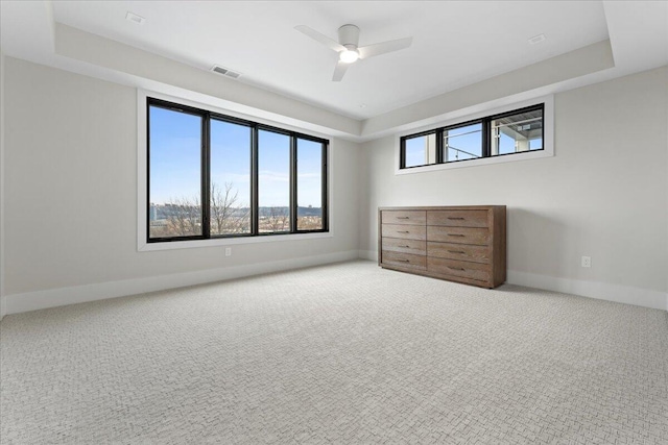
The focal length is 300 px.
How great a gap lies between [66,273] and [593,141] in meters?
5.74

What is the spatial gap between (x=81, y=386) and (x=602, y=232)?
464 cm

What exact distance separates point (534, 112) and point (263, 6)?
3.42m

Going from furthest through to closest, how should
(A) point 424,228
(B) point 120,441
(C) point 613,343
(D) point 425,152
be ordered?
(D) point 425,152, (A) point 424,228, (C) point 613,343, (B) point 120,441

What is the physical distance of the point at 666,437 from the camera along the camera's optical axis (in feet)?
4.08

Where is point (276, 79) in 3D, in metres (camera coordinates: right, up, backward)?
(-0.75, 1.86, -3.84)

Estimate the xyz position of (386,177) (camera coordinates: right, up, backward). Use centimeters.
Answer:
(98, 84, -553)

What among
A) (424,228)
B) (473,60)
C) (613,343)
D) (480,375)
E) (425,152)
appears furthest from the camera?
(425,152)

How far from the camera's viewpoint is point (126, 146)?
3363 mm

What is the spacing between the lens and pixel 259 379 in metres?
1.67

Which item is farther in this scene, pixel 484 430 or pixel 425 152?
pixel 425 152

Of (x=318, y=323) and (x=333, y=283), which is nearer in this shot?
(x=318, y=323)

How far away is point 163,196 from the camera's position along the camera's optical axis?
373cm

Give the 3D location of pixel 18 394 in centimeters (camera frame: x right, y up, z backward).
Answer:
(-161, -88, -151)

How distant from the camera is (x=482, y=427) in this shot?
129cm

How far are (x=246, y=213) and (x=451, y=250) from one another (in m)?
2.98

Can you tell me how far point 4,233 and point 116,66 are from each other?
189cm

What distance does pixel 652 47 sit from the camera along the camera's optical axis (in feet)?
8.38

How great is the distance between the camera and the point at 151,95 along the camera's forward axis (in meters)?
3.51

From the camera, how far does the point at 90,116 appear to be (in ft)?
10.2

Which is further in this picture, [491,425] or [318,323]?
[318,323]

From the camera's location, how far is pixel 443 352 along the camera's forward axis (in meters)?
1.98

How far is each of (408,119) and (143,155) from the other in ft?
12.2
